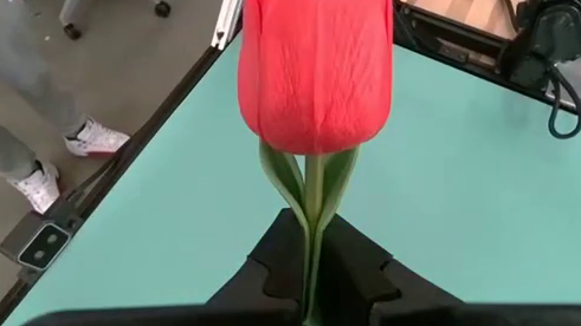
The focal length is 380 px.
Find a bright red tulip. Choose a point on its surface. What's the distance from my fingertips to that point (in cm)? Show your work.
Where the fingertips would meet: at (318, 226), depth ≈ 10.9 cm
Bright red tulip: at (316, 30), depth ≈ 7.8 cm
Ahead = object depth - fingertip depth = 7.8 - 10.9 = -3.1 cm
Right of the fingertips ≈ -0.3 cm
Down from the fingertips ≈ -4.5 cm
Straight-line distance = √(ahead² + right² + down²) = √((-3.1)² + (-0.3)² + (-4.5)²) = 5.5 cm
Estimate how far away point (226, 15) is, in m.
0.517
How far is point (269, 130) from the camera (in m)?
0.085
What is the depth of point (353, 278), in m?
0.068
